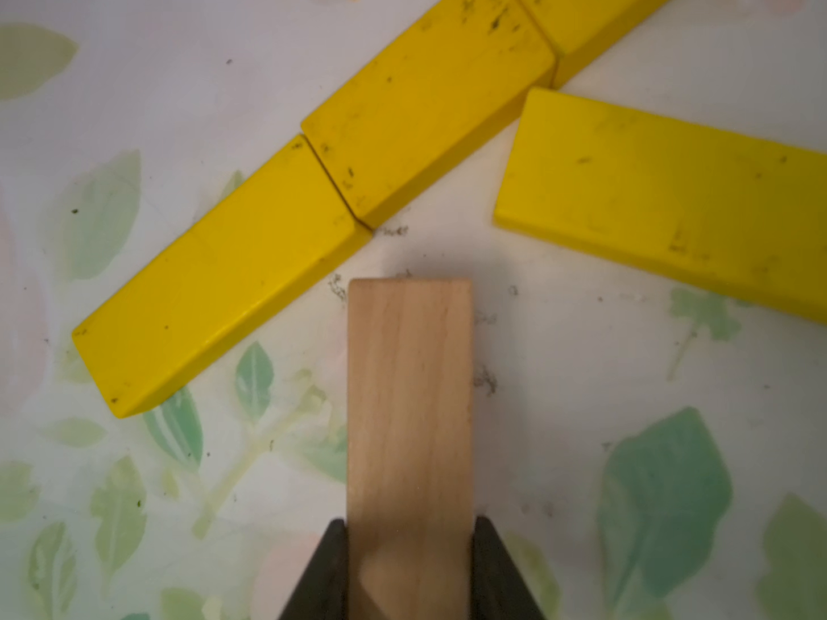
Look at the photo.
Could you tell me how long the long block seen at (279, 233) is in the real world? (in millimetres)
around 90mm
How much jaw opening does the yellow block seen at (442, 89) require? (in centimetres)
around 3cm
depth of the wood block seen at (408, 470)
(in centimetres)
around 9cm
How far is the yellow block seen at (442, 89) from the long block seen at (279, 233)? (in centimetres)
around 6cm
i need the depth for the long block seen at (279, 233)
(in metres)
around 0.11m
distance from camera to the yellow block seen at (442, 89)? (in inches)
around 4in
